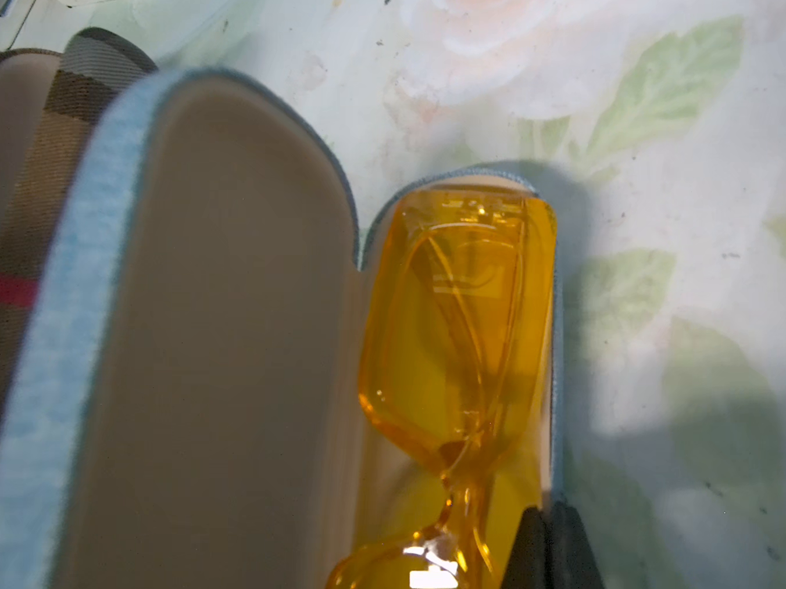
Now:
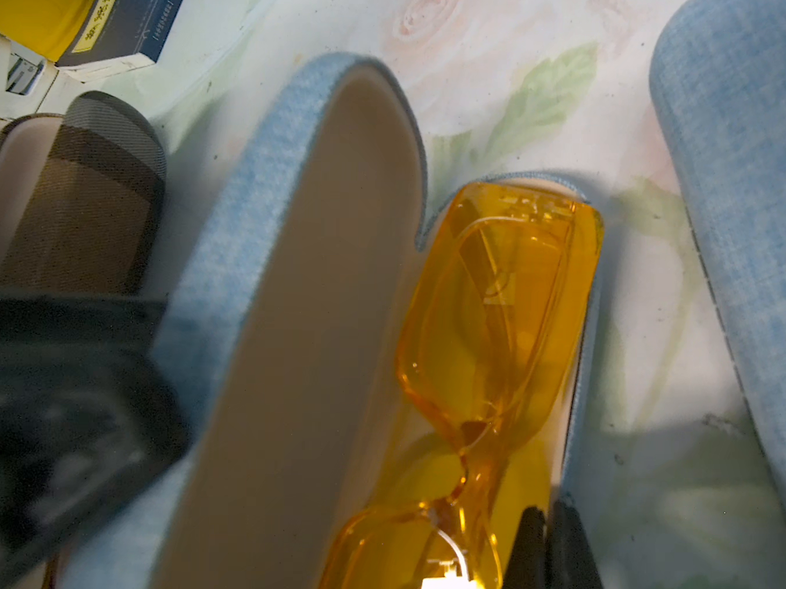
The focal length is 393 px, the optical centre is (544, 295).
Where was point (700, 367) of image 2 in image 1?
out of view
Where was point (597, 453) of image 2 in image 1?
[744, 541]
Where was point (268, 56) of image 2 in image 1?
out of view
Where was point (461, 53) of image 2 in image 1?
[554, 14]
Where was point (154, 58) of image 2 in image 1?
out of view
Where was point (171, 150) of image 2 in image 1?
hidden
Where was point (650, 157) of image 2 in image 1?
out of view
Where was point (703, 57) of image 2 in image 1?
out of view
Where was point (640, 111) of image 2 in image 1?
out of view
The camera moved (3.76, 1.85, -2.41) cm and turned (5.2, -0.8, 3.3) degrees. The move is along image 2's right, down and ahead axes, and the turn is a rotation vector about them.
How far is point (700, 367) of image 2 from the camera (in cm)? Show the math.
In image 1: out of view, so can't triangulate
Depth by eye ≈ 10.8 cm
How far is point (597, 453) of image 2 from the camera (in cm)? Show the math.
In image 1: (744, 541)
Lens distortion: small, but non-square pixels can throw off triangulation
Depth by eye ≈ 11.3 cm
